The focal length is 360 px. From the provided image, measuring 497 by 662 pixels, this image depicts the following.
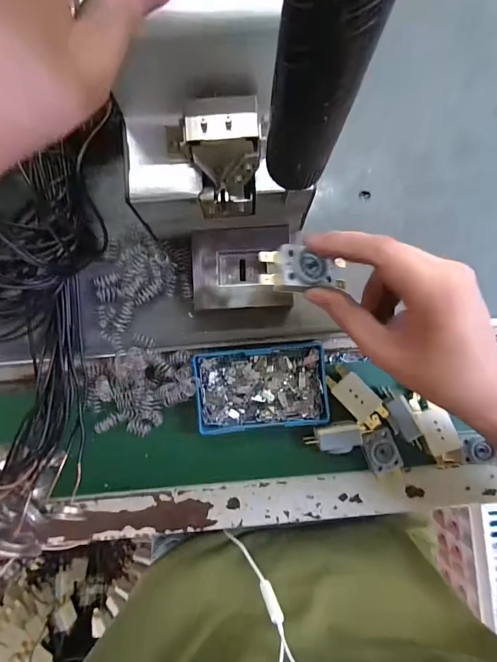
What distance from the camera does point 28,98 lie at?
0.124m

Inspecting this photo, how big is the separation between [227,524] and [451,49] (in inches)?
19.17

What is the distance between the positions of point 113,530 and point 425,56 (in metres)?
0.524

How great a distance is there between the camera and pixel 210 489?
325 mm

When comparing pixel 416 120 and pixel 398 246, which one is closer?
pixel 398 246

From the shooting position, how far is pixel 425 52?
13.19 inches

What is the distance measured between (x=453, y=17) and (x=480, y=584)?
704 millimetres

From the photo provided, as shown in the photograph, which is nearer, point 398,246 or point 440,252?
point 398,246

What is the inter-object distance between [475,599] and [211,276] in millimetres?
622

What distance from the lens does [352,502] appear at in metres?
0.325

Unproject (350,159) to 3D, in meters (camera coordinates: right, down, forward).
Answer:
(0.093, -0.156, 0.326)

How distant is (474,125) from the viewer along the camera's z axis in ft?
1.055

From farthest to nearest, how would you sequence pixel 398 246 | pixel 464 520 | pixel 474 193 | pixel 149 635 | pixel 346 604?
pixel 464 520 → pixel 474 193 → pixel 346 604 → pixel 149 635 → pixel 398 246

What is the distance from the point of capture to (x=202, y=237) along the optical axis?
11.51 inches

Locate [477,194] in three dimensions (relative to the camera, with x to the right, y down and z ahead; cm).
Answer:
(20.1, -12.1, 31.4)

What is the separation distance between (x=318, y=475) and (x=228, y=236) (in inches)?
9.02

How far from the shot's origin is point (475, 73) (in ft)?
1.084

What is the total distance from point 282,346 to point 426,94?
267mm

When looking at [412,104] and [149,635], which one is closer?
[149,635]

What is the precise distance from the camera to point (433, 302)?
0.186 m

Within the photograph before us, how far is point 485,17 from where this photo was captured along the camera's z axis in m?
0.336

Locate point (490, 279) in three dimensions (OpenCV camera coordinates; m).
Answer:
(0.200, -0.042, 0.295)

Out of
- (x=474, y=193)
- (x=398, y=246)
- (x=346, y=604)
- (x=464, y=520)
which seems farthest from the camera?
(x=464, y=520)
